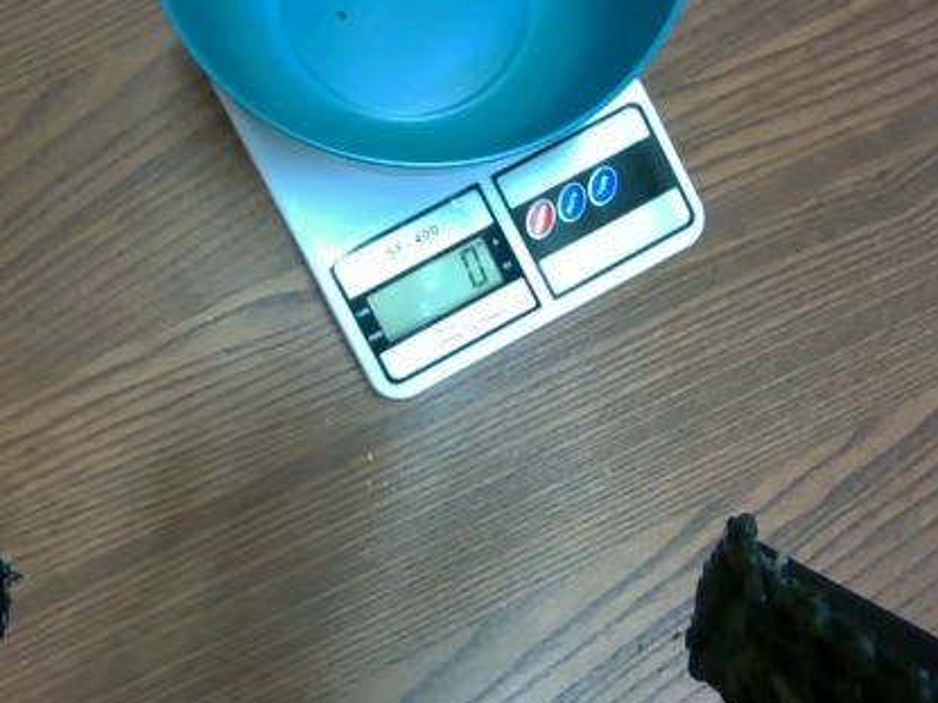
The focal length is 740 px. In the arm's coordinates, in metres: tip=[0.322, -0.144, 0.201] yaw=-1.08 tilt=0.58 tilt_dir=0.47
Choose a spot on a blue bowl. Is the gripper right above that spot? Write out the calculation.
Blue bowl: pixel (423, 30)
Going straight down, the gripper lands at: (355, 455)
Offset right in the picture ≈ 0.024 m
Offset up in the picture ≈ 0.160 m
Picture right, in the arm's axes = (cos(yaw), sin(yaw)) = (cos(-1.08), sin(-1.08)) = (0.471, -0.882)
Picture up, in the arm's axes = (-sin(yaw), cos(yaw)) = (0.882, 0.471)
Move = offset right × picture right + offset up × picture up = 0.024 × (0.471, -0.882) + 0.160 × (0.882, 0.471) = (0.152, 0.054) m
Goal = tip + move = (0.322, -0.144) + (0.152, 0.054) = (0.474, -0.090) m
Distance to move = √(0.152² + 0.054²) = 0.161 m
Lined up (within 0.02 m)? 0.161 ≥ 0.02, so no
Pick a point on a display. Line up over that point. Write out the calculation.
Display: pixel (459, 274)
Going straight down, the gripper lands at: (355, 455)
Offset right in the picture ≈ 0.041 m
Offset up in the picture ≈ 0.072 m
Picture right, in the arm's axes = (cos(yaw), sin(yaw)) = (cos(-1.08), sin(-1.08)) = (0.471, -0.882)
Picture up, in the arm's axes = (-sin(yaw), cos(yaw)) = (0.882, 0.471)
Move = offset right × picture right + offset up × picture up = 0.041 × (0.471, -0.882) + 0.072 × (0.882, 0.471) = (0.083, -0.002) m
Goal = tip + move = (0.322, -0.144) + (0.083, -0.002) = (0.405, -0.146) m
Distance to move = √(0.083² + (-0.002)²) = 0.083 m
Lined up to begin with (within 0.02 m)? 0.083 ≥ 0.02, so no
